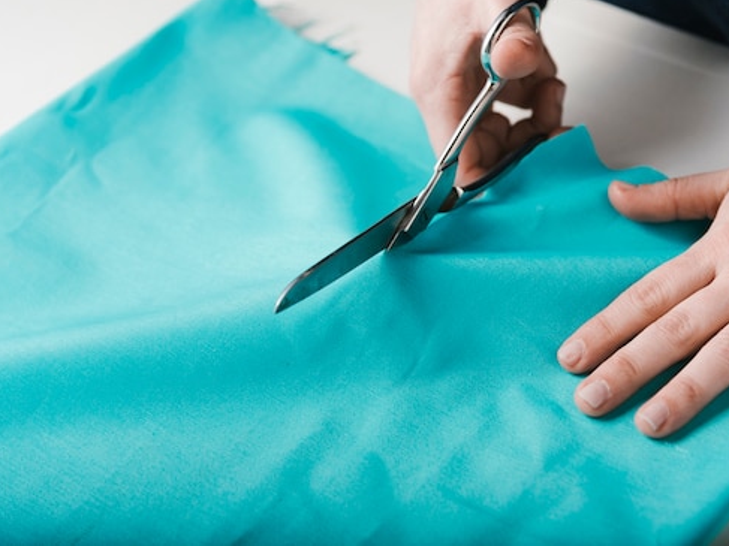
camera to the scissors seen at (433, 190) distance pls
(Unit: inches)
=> roughly 28.1 inches
